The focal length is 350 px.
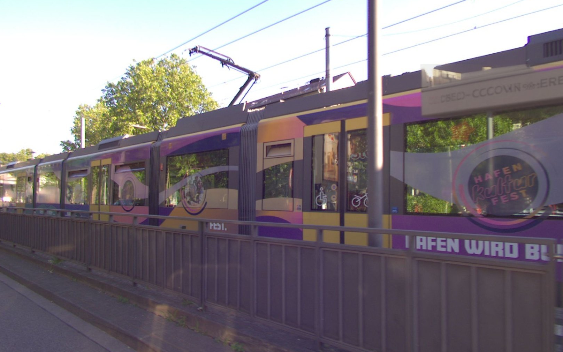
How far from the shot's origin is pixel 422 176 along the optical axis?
4.80 m

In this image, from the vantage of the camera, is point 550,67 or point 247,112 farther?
point 247,112

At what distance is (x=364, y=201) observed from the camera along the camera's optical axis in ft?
17.4

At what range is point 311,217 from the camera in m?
5.82

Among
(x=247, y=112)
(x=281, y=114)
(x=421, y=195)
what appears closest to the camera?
(x=421, y=195)

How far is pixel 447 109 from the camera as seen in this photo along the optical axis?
4.59 metres

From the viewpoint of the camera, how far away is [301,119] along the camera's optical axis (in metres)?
6.10

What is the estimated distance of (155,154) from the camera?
8935 millimetres

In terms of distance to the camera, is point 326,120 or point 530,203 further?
point 326,120

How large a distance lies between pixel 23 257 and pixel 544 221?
8821mm

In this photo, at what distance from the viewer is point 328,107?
228 inches

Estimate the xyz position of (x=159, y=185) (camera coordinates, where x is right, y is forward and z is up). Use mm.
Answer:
(-3142, 8799, -246)

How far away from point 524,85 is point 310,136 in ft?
10.1

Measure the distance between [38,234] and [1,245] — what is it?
2.33m

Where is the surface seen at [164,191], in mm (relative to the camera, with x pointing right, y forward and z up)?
(-2934, 8605, -381)

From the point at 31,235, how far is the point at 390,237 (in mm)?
7051

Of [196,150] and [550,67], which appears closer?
[550,67]

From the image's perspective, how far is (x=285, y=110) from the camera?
21.5 ft

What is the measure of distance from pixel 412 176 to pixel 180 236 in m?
5.48

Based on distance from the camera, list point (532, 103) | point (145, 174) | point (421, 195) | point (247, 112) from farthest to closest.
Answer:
point (145, 174), point (247, 112), point (421, 195), point (532, 103)

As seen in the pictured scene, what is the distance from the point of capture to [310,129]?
236 inches

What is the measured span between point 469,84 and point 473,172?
109 centimetres

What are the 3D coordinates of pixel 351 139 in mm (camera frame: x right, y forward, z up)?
(1572, 7973, 803)
